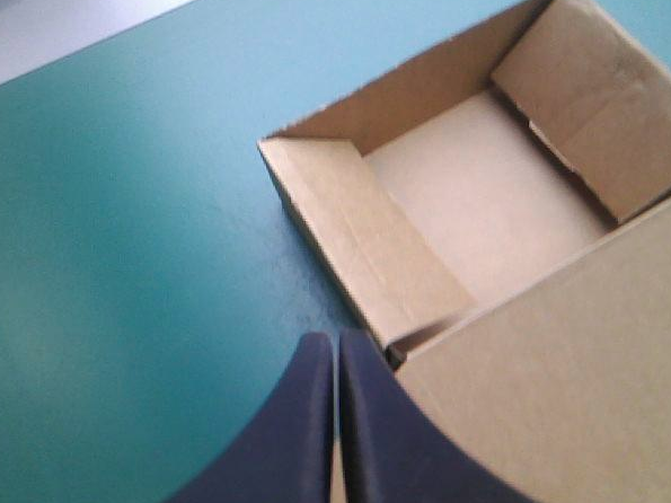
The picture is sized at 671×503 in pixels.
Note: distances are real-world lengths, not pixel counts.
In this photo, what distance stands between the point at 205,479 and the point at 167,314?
1.379 ft

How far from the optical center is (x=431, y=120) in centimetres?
51.0

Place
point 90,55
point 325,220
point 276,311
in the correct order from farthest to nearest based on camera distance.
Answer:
1. point 90,55
2. point 276,311
3. point 325,220

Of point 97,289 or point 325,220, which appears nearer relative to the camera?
point 325,220

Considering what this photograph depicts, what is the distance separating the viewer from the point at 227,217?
497 mm

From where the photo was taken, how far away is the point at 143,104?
549 millimetres

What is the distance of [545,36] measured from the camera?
1.430 feet

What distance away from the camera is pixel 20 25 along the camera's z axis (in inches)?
24.54

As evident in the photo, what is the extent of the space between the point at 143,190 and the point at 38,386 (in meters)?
0.18

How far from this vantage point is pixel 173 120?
539 mm

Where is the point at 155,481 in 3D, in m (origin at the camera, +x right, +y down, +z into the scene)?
(-0.134, 0.170, 0.425)

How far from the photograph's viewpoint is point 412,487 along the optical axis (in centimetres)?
6.6

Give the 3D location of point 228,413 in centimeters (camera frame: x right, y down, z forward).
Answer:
(-8.3, 12.5, 43.7)

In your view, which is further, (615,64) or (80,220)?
(80,220)

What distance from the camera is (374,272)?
1.183 ft

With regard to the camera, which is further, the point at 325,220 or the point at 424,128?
the point at 424,128

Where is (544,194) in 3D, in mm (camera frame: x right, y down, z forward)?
(177, -49, 476)

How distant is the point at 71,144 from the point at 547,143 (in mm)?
442

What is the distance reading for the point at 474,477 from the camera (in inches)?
2.70

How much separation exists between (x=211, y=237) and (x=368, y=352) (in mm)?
404

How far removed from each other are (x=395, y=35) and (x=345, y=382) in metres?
0.52

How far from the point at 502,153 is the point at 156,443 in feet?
1.22

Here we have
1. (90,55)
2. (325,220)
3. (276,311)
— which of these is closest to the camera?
(325,220)
